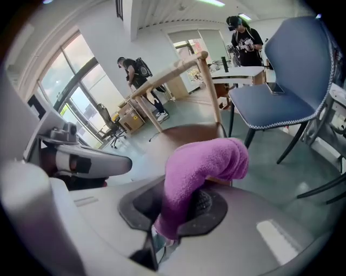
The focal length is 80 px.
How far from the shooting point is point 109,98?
2.15 metres

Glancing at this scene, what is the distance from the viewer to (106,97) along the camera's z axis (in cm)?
208.7

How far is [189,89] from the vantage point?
283.2 centimetres

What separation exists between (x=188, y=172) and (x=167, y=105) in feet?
8.01

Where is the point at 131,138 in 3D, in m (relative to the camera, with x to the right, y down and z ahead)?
(-1.060, 0.043, 1.851)

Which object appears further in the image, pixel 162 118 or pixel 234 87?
pixel 162 118

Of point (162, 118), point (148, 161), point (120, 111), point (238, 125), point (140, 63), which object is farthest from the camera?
point (120, 111)

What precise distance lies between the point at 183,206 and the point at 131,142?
186.4 cm

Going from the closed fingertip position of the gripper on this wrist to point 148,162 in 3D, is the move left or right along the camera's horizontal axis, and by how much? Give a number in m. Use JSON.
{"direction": "left", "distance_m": 0.114}

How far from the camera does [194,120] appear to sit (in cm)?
112.5

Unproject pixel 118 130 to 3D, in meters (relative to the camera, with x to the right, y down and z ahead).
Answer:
(-1.758, -0.202, 2.302)

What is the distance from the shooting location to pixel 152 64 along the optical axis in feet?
6.60

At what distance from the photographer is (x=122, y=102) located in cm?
205.4

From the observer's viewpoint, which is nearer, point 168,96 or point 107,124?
point 107,124

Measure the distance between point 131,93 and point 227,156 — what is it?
9.574ft

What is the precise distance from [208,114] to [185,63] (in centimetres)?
99.5

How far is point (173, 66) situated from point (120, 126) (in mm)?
2536

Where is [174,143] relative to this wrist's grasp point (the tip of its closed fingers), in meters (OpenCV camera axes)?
(0.005, -0.021, 0.253)

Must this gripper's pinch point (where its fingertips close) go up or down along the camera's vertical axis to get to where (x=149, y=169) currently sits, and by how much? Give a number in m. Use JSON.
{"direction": "down", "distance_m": 0.087}

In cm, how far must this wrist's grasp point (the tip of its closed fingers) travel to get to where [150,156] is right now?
29.6

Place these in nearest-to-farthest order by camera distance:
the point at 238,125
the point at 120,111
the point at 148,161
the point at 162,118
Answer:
the point at 148,161 < the point at 238,125 < the point at 162,118 < the point at 120,111

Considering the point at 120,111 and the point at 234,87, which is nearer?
the point at 234,87

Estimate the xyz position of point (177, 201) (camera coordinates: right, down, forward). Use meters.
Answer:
(0.002, 0.058, 0.061)

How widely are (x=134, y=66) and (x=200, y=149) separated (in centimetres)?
169.1

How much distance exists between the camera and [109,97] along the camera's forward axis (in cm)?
213.2

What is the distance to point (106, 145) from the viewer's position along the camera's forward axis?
2.61 m

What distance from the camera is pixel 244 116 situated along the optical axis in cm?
26.6
